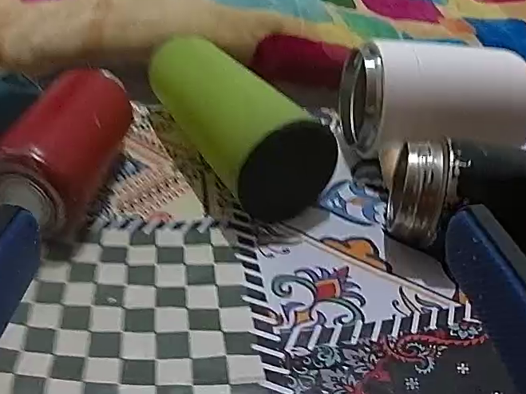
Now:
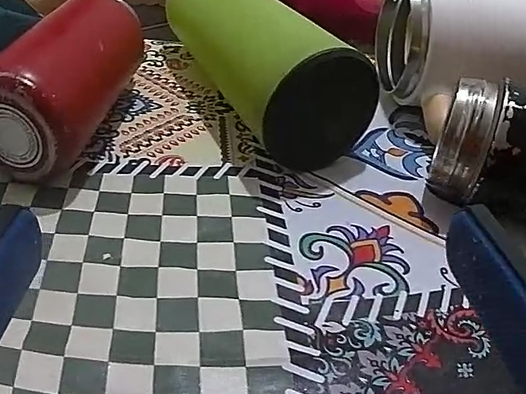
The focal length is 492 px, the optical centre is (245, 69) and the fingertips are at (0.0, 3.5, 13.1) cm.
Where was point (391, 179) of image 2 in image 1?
[352, 226]
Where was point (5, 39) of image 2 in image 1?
[12, 115]
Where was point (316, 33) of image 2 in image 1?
[282, 105]
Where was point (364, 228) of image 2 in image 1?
[326, 269]
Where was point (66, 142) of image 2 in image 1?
[72, 206]
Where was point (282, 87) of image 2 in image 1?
[253, 154]
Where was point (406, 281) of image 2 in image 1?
[362, 312]
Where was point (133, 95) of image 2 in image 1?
[125, 157]
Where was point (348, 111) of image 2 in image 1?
[311, 171]
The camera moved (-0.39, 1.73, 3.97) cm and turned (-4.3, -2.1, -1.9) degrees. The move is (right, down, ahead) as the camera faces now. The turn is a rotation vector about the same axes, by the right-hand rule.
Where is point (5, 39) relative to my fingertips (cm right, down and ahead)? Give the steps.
Same point in image 1: (12, 115)
Lens distortion: too large to triangulate
Estimated depth: about 23.3 cm
Right of the camera: about -12.4 cm
Down from the camera: about -1.6 cm
Offset = (right, down, depth) - fingertips = (-12.4, -1.6, 23.3) - (0.0, 3.5, 13.1) = (-12.4, -5.1, 10.2) cm
Between the fingers? no
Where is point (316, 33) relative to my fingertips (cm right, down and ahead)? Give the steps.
Same point in image 1: (282, 105)
Lens distortion: small
Corrected for the turn = (282, 105) rotated by (4.3, 2.1, 1.9) degrees = (299, 70)
Disparity in y = 70 - 33 = 37 px
Pixels from centre = 70 - 69 = 1 px
Depth = (focal length * move down - pixels from centre * move ahead) / disparity = (492 * 1.73 - 1 * 3.97) / 37 = (851.16 - 3.97) / 37 = 847.19 / 37 = 22.9 cm
Right of the camera = (x - centre x) * depth / focal length = (316 - 245) * 22.9 / 492 = 3.3 cm
Down from the camera = (y - centre y) * depth / focal length = (33 - 69) * 22.9 / 492 = -1.7 cm
Offset = (right, down, depth) - fingertips = (3.3, -1.7, 22.9) - (0.0, 3.5, 13.1) = (3.3, -5.2, 9.8) cm
Between the fingers? no
